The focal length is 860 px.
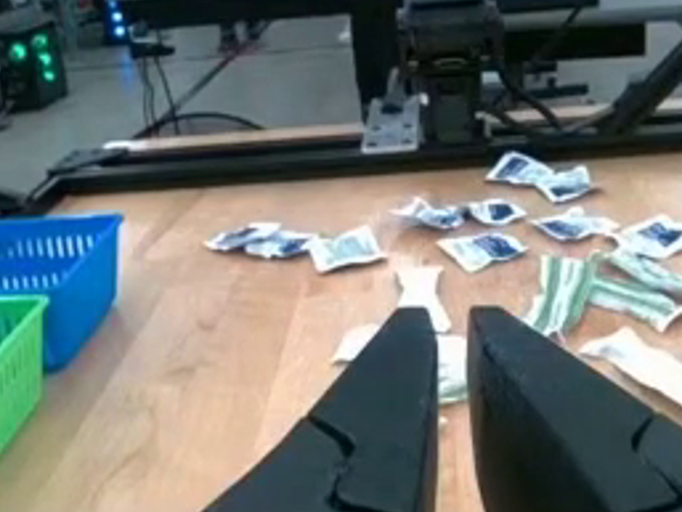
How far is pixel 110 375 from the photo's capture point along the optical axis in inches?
19.29

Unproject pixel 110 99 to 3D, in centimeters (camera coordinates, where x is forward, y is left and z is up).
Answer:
(415.1, 111.9, 76.3)

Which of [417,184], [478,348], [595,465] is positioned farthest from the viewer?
[417,184]

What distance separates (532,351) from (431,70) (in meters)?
0.684

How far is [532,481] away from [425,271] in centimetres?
48.9

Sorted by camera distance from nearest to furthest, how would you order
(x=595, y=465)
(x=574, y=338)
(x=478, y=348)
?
(x=595, y=465) → (x=478, y=348) → (x=574, y=338)

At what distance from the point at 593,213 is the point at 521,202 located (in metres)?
0.057

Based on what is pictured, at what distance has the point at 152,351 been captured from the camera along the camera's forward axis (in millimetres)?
511

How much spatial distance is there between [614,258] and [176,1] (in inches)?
32.54

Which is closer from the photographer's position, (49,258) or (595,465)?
(595,465)

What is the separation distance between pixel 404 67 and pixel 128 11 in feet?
1.953

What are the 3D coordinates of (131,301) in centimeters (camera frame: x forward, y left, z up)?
(57.6, 13.8, -2.9)

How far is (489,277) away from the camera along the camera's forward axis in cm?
55.0

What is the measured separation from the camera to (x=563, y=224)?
61.0 centimetres

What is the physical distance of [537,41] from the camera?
98.3 centimetres

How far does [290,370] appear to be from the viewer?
474mm

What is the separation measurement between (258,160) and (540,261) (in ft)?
1.069

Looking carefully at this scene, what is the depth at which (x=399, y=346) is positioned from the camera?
0.303 ft

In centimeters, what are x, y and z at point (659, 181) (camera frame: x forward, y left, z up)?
(67.0, -25.2, 5.9)

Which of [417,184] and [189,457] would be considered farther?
[417,184]

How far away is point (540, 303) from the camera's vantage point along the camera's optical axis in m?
0.505

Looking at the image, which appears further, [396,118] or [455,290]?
[396,118]

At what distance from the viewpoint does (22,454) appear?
428 mm
